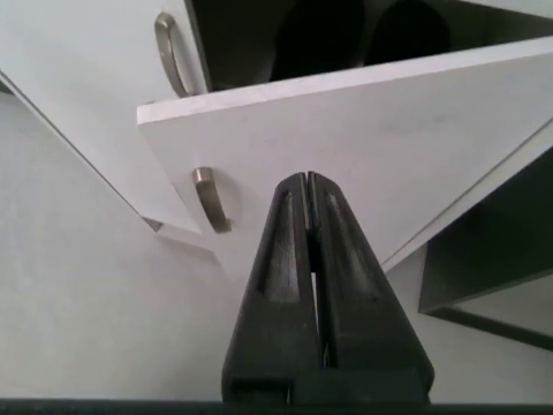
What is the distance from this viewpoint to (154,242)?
105.5 cm

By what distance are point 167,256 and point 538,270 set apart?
0.856 meters

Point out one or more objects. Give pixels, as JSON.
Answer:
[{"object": "handle", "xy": [211, 198]}]

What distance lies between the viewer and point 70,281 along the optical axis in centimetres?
102.0

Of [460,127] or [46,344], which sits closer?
[460,127]

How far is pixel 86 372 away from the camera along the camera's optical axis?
97.2 centimetres

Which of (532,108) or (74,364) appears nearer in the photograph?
(532,108)

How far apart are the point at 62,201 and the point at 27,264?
7.64 inches

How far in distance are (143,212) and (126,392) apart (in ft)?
1.520

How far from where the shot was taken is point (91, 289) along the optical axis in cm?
101.7

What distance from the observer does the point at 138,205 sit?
86.5 centimetres

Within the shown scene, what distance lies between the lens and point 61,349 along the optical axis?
988mm

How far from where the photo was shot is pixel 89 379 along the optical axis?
3.175 feet

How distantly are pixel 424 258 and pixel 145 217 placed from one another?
0.757m

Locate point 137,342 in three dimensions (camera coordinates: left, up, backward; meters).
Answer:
(0.367, -0.358, -0.991)

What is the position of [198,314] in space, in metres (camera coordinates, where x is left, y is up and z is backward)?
(0.209, -0.286, -1.009)

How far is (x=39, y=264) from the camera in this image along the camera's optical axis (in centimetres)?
102.6

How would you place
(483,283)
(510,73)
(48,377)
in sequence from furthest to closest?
(48,377) → (483,283) → (510,73)
